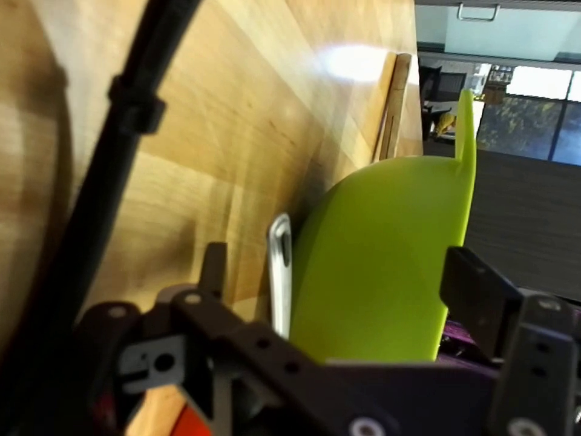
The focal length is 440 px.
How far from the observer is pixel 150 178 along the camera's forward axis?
126 millimetres

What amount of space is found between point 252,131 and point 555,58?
4.374 m

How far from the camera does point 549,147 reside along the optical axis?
465.1 centimetres

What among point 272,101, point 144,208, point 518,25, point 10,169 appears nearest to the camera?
point 10,169

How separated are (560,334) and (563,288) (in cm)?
138.5

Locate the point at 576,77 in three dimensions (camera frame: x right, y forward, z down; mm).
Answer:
(2767, 4541, -1364)

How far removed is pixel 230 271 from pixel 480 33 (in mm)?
4085

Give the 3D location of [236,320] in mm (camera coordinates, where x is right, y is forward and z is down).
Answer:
(-13, 107, 25)

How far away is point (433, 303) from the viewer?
0.194 m

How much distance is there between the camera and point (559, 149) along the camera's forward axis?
462.5 centimetres

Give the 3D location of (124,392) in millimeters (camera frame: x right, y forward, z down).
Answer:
(-41, 106, 43)

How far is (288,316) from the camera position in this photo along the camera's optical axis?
0.236 metres

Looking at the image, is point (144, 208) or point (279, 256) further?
point (279, 256)

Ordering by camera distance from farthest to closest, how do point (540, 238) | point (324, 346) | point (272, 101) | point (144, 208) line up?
point (540, 238) → point (324, 346) → point (272, 101) → point (144, 208)

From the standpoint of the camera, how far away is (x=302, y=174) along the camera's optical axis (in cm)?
25.6

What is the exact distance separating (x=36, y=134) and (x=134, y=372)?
0.202 feet

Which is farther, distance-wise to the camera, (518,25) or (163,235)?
(518,25)

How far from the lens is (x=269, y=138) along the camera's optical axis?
20.0 cm

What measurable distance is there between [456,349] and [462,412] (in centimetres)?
116.6

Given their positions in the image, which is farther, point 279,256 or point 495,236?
point 495,236

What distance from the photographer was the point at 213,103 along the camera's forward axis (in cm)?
15.0

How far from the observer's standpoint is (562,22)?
321.7cm

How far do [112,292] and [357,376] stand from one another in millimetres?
70
